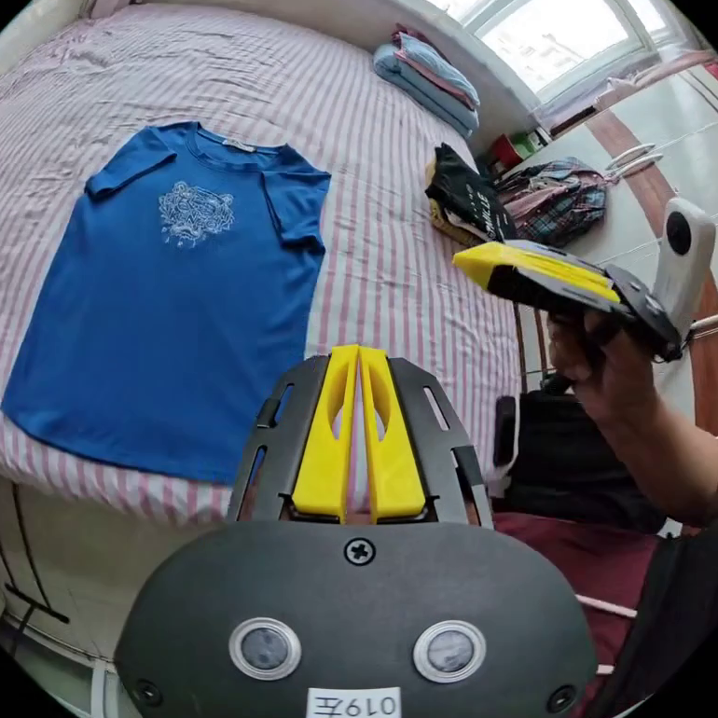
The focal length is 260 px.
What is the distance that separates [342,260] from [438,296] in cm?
29.5

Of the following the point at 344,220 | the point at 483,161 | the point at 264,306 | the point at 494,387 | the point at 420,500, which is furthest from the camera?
the point at 483,161

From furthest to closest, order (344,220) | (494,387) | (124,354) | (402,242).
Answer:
(494,387) → (402,242) → (344,220) → (124,354)

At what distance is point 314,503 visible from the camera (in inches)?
2.47

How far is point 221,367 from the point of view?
0.401 metres

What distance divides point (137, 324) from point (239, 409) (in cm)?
22.6

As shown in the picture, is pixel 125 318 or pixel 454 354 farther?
pixel 454 354

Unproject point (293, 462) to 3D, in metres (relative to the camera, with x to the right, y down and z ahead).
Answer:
(-0.019, 0.030, 0.072)

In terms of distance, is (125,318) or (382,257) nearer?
(125,318)

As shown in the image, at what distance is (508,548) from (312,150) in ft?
2.741

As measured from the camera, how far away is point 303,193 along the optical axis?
1.755 ft

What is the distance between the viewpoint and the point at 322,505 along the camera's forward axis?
6.2 cm

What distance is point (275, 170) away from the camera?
0.507 m

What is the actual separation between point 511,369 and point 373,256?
60.5cm

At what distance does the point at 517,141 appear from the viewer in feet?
4.778

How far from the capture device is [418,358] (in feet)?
2.030

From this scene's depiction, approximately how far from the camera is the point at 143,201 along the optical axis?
1.136 feet

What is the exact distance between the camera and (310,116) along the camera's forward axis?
597 mm

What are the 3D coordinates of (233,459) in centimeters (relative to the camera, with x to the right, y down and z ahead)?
(-19.7, 16.0, 37.0)

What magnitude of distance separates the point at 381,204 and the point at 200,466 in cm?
75.9

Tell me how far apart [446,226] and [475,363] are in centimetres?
43.6

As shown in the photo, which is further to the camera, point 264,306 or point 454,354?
point 454,354

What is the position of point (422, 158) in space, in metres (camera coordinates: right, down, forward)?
(0.261, -0.787, 0.840)
